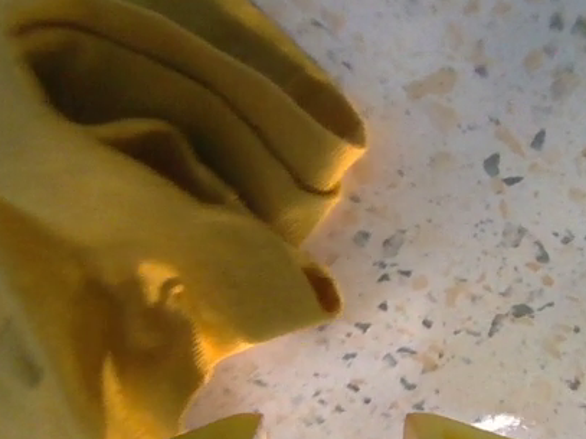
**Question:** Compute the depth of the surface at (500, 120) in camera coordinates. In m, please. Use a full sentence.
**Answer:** The estimated depth of the surface at (500, 120) from the camera is 0.079 meters.

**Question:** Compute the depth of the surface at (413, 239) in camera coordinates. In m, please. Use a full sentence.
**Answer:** The estimated depth of the surface at (413, 239) from the camera is 0.090 meters.

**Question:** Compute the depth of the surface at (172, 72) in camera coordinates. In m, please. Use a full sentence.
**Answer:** The estimated depth of the surface at (172, 72) from the camera is 0.081 meters.

